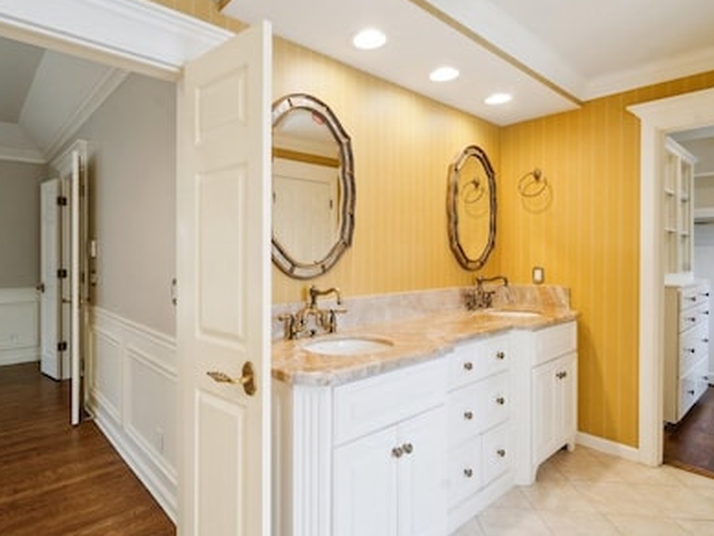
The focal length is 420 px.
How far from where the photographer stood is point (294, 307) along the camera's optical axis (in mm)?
1994

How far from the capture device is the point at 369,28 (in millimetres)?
1876

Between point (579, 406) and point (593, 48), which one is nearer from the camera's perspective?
point (593, 48)

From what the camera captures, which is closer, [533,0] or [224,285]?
[224,285]

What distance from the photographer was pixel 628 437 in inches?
117

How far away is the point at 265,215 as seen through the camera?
1189mm

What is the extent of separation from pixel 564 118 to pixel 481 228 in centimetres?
94

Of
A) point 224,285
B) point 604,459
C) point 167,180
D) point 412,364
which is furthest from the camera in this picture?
point 604,459

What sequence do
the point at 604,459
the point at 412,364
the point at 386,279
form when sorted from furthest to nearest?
1. the point at 604,459
2. the point at 386,279
3. the point at 412,364

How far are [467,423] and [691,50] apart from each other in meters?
2.45

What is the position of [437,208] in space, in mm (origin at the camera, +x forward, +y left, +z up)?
(2853, -495, 403)

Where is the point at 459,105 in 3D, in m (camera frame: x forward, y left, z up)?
(2.94, -0.66, 1.11)

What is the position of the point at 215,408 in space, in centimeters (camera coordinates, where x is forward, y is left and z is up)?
(139, 50, -48)

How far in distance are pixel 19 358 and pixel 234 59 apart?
515 centimetres

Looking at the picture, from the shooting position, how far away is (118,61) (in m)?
1.39

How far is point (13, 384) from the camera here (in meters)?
3.72

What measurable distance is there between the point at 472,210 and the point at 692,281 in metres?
2.05

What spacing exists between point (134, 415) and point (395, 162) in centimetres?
223

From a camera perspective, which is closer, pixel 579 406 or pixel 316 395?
pixel 316 395

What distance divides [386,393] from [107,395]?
241cm

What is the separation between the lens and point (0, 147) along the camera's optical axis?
13.8 ft

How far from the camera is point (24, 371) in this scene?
4.16 meters

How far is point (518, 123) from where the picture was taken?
3.39 m
